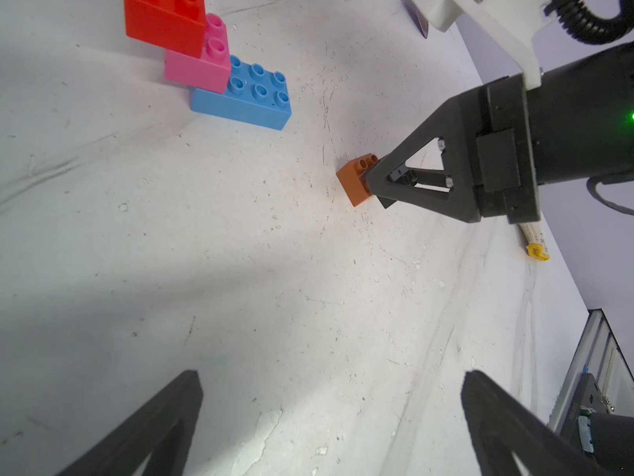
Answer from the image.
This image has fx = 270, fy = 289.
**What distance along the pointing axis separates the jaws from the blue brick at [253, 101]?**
13.3 centimeters

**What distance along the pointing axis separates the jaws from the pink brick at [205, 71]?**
10.8 centimeters

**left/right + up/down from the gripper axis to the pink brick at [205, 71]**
7.2 centimeters to the left / 9.6 centimeters up

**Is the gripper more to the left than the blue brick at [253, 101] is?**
No

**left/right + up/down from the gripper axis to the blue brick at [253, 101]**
5.4 centimeters to the left / 8.2 centimeters up

